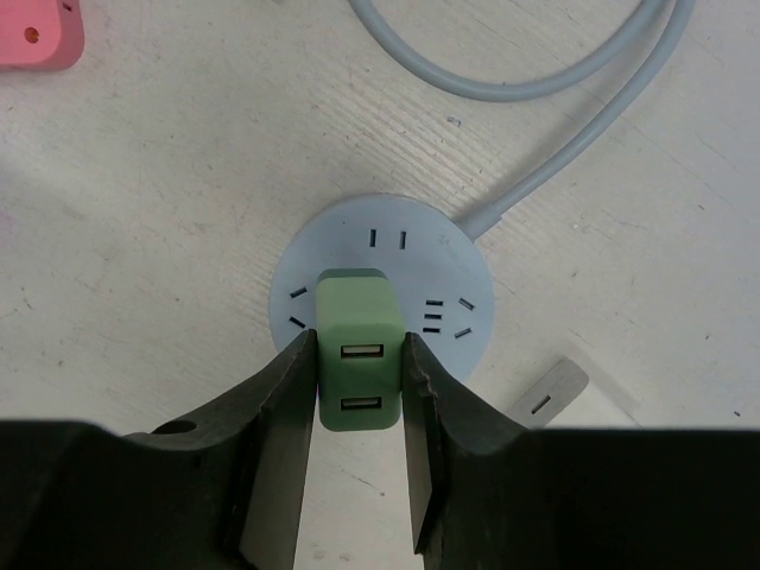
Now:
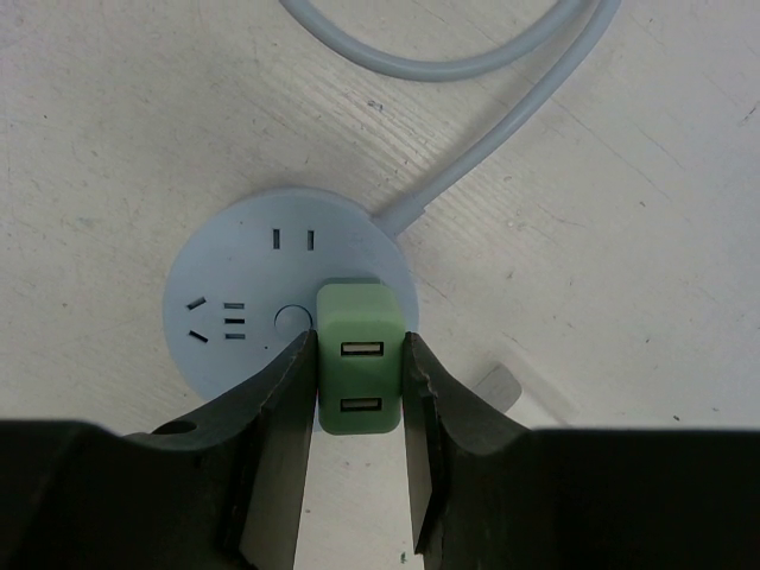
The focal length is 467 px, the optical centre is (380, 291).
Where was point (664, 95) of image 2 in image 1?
[722, 106]
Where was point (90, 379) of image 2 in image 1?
[195, 366]
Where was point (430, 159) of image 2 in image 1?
[502, 169]
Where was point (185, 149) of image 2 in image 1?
[287, 162]
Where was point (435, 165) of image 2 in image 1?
[507, 174]
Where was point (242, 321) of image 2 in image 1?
hidden
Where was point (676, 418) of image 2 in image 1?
[736, 414]
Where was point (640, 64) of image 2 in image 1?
[699, 78]
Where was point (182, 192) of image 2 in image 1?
[282, 200]
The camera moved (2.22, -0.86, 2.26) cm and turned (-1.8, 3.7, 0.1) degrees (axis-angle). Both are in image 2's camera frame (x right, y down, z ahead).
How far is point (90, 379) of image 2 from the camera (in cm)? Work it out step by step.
In image 1: (195, 366)
Lens distortion: small
Without the rotation = (195, 366) rotated by (1.8, -3.7, -0.1) degrees = (160, 353)
Disparity in x = 160 - 90 = 70 px
Pixels from centre = 160 - 380 = -220 px
Depth = (focal length * move right - pixels from centre * move ahead) / disparity = (467 * 2.22 - (-220) * 2.26) / 70 = (1036.74 - (-497.2)) / 70 = 1533.94 / 70 = 21.9 cm
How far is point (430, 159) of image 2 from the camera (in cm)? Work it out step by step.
In image 1: (502, 169)
Lens distortion: small
Without the rotation = (502, 169) rotated by (1.8, -3.7, -0.1) degrees = (471, 155)
Disparity in x = 471 - 430 = 41 px
Pixels from centre = 471 - 380 = 91 px
Depth = (focal length * move right - pixels from centre * move ahead) / disparity = (467 * 2.22 - 91 * 2.26) / 41 = (1036.74 - 205.66) / 41 = 831.08 / 41 = 20.3 cm
